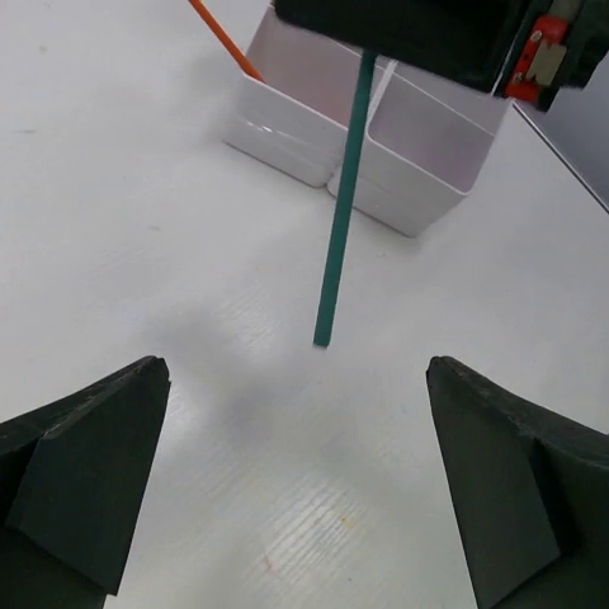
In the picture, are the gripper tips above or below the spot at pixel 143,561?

In the picture, the gripper tips are above the spot at pixel 143,561.

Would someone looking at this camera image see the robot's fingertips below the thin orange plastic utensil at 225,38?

Yep.

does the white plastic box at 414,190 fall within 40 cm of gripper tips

yep

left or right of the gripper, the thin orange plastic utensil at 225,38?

I'd say left.

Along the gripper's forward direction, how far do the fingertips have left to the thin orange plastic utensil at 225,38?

The thin orange plastic utensil at 225,38 is 24.7 cm ahead.

